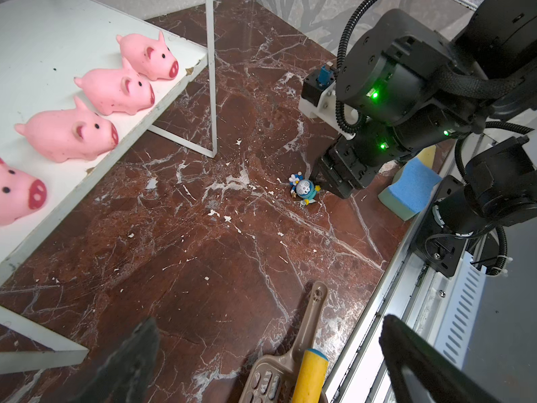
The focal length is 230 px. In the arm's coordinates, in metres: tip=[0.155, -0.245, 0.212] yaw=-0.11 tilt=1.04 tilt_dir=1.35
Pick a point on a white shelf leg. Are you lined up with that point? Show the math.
White shelf leg: pixel (32, 362)
Spot straight below the gripper: (236, 345)
Offset right in the image ≈ -0.154 m
Offset up in the image ≈ -0.012 m
Image right, in the arm's axes = (cos(yaw), sin(yaw)) = (cos(-0.11), sin(-0.11)) = (0.994, -0.110)
Image up, in the arm's axes = (-sin(yaw), cos(yaw)) = (0.110, 0.994)
Move = offset right * image right + offset up * image up = -0.154 * (0.994, -0.110) + (-0.012) * (0.110, 0.994) = (-0.154, 0.005) m
Goal = tip + move = (0.155, -0.245) + (-0.154, 0.005) = (0.001, -0.240) m
Distance to move = sqrt((-0.154)^2 + 0.005^2) = 0.154 m
Lined up (within 0.02 m)? 0.154 >= 0.02, so no
